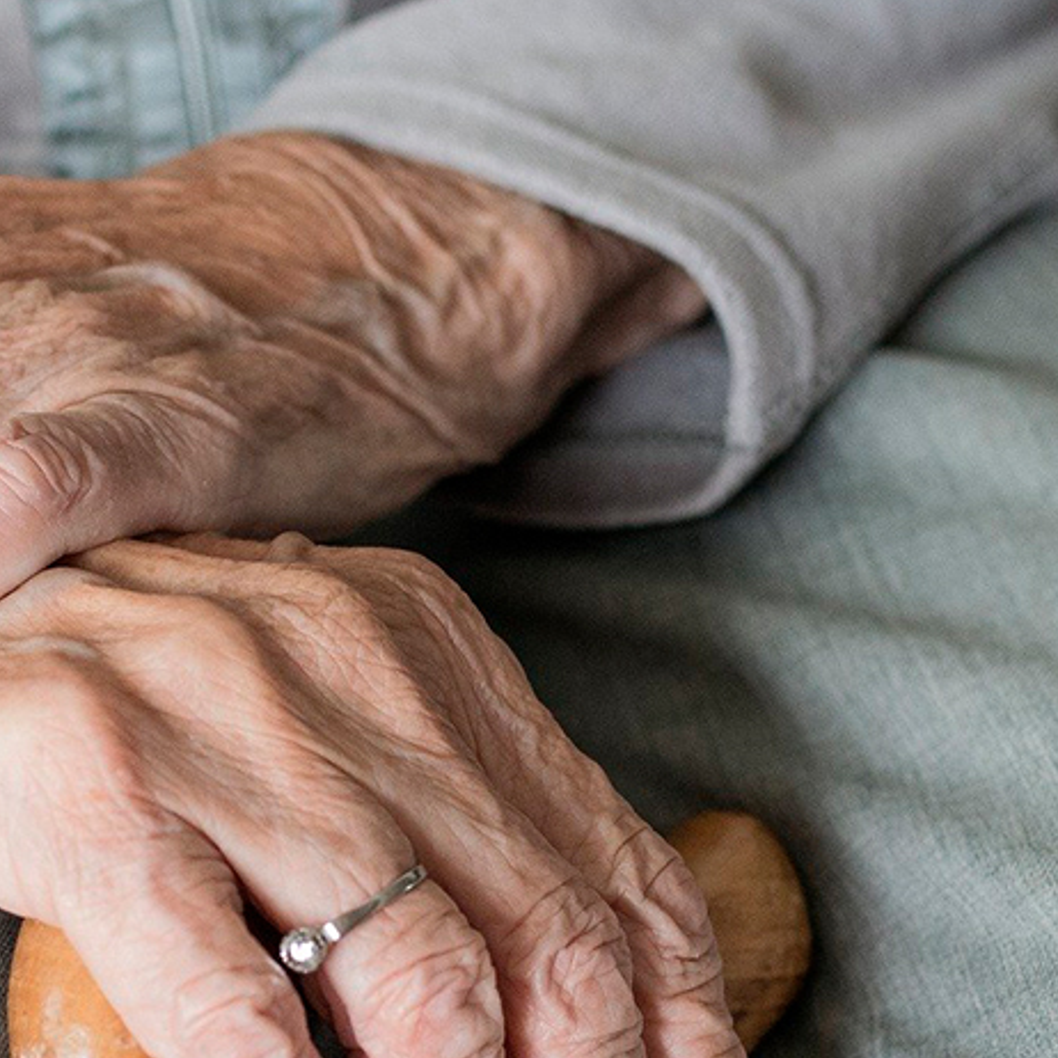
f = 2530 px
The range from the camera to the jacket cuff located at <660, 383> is 440 mm.
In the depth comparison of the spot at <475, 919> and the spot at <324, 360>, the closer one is the spot at <475, 919>.
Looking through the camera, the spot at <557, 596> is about 435 mm away.
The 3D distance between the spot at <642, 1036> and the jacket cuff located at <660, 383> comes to 145 mm.
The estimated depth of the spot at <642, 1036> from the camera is 337 mm.
